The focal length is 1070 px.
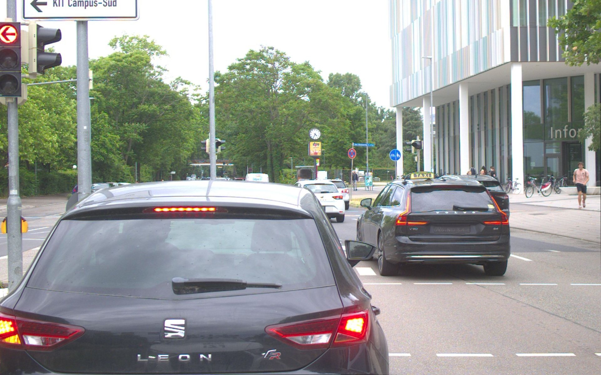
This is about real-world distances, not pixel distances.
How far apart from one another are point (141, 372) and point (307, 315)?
2.19 feet

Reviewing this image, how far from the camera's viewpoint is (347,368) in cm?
422

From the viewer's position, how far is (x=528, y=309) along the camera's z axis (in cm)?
1194

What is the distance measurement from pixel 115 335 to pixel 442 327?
6845mm

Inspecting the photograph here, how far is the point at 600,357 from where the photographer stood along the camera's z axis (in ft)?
29.1

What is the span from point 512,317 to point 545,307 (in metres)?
1.10

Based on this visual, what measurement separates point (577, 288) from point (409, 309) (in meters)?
3.55

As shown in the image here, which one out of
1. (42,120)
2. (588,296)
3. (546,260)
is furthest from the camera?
(42,120)

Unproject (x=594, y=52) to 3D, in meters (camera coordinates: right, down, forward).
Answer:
(6.20, -2.73, 22.47)

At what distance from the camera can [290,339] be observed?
4.11 metres

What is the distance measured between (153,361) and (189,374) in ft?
0.47

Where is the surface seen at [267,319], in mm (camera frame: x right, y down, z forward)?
(-117, 510, 4041)

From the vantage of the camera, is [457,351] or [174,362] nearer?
[174,362]

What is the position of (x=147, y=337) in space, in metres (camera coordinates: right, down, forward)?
(-0.57, 0.58, 4.05)

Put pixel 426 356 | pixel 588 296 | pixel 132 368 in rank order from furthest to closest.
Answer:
pixel 588 296
pixel 426 356
pixel 132 368

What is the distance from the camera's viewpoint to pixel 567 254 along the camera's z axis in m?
20.9

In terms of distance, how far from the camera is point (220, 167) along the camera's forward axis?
4186 cm

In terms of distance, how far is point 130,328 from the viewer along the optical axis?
407 cm

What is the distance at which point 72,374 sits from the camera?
13.5ft

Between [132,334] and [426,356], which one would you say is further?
[426,356]

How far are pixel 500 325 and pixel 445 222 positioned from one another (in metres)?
3.91

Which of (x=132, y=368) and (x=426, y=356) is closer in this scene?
(x=132, y=368)

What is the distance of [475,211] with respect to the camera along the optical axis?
14.4 meters
